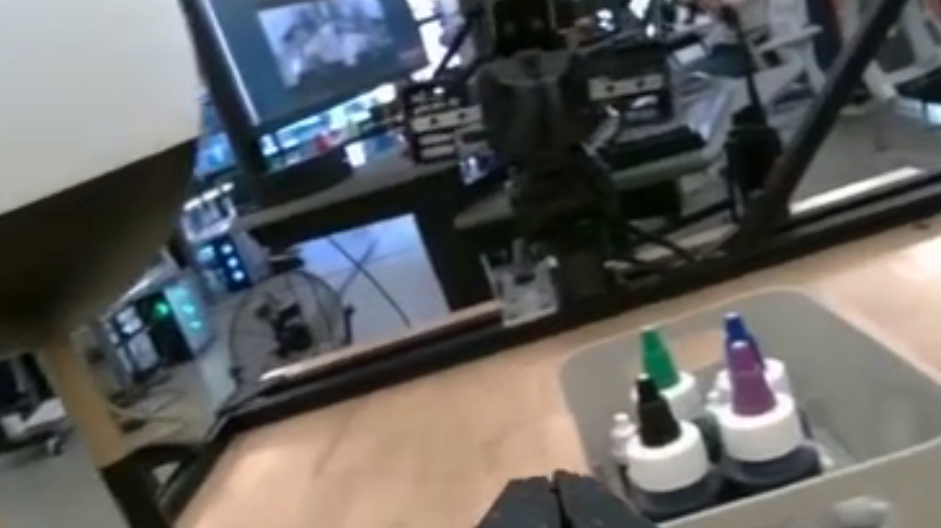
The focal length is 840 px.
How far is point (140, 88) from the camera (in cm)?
28.0
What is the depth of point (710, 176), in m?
0.97
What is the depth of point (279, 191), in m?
1.30
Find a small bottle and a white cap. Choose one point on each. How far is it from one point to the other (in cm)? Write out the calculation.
Small bottle: pixel (674, 475), depth ≈ 29.4 cm
White cap: pixel (759, 436), depth ≈ 29.1 cm
Difference in the image plane ≈ 3.2 cm
Depth difference = 29.4 − 29.1 = 0.3 cm
Straight-line distance = √(difference in the image plane² + depth difference²) = √(3.2² + 0.3²) = 3.2 cm
